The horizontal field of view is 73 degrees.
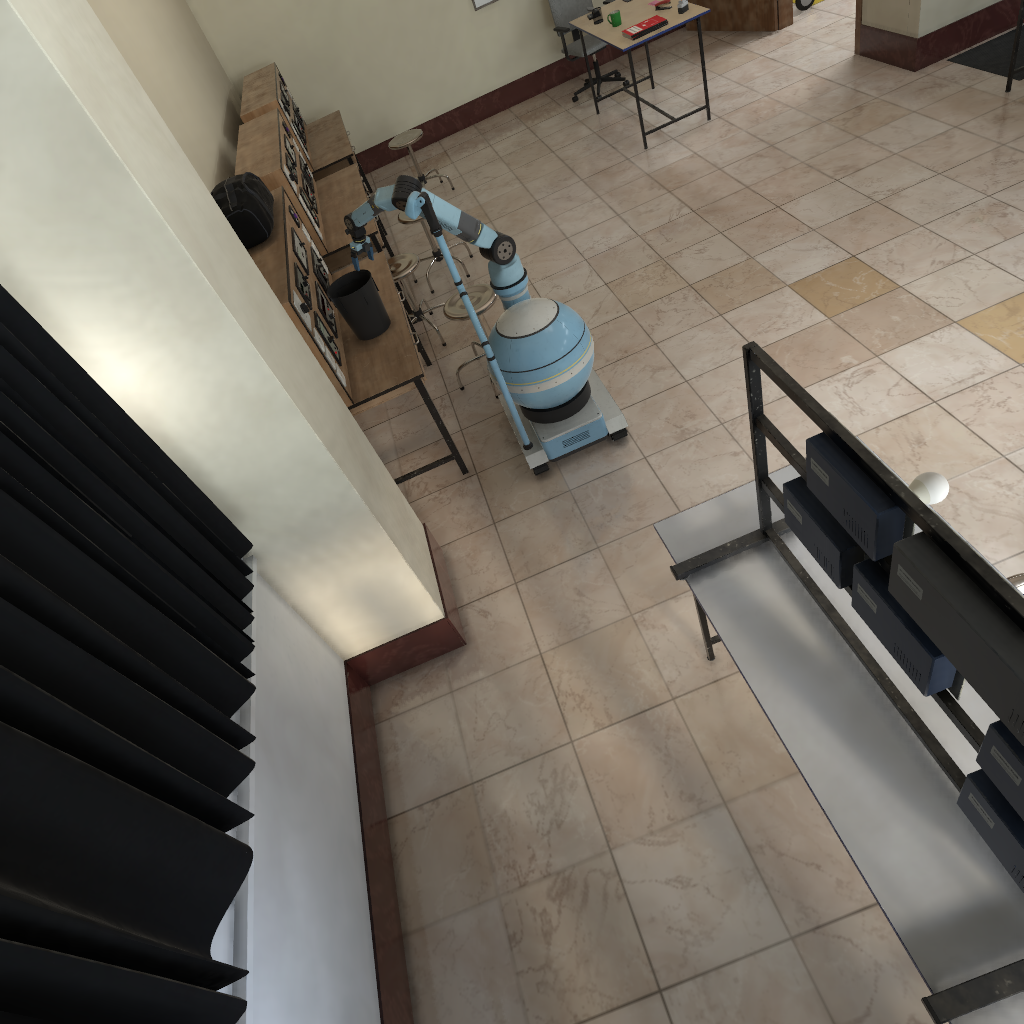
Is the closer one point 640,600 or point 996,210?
point 640,600

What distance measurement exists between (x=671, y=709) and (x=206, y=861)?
1701mm

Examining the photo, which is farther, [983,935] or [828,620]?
[828,620]

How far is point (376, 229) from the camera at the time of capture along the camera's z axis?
14.666 feet

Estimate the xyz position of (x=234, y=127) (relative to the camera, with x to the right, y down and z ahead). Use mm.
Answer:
(-2375, -3291, 5955)

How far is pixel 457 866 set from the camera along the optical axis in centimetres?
245.3

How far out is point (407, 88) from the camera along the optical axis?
23.426ft

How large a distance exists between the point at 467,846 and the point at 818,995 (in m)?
1.16

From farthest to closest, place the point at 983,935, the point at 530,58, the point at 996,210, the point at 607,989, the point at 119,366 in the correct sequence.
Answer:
the point at 530,58
the point at 996,210
the point at 607,989
the point at 119,366
the point at 983,935

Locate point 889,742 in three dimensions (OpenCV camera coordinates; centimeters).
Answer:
(84.3, 51.5, 155.4)

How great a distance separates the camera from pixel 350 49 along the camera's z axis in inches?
267.69

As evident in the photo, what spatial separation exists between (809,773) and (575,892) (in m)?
1.08

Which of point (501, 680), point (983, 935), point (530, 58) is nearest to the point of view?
point (983, 935)

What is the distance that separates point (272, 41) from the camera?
660.2 centimetres

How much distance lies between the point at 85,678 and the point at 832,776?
154.5 centimetres

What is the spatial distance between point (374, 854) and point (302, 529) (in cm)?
115.6

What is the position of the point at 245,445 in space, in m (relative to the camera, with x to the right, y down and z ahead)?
(-0.817, -0.204, 2.134)

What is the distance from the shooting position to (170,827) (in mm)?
1292

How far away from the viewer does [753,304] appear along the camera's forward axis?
13.057 feet

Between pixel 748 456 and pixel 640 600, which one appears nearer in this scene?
pixel 640 600

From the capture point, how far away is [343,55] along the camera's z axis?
6.82 m

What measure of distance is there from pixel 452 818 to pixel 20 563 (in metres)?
1.79

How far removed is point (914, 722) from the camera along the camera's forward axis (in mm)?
1512
